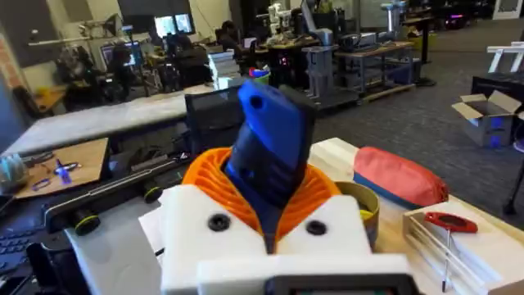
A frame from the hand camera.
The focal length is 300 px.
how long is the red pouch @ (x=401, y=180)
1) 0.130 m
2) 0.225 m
2)
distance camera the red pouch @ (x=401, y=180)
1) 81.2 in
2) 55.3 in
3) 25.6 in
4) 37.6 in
3)
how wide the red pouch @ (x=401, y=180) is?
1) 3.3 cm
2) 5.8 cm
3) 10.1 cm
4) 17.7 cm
3)
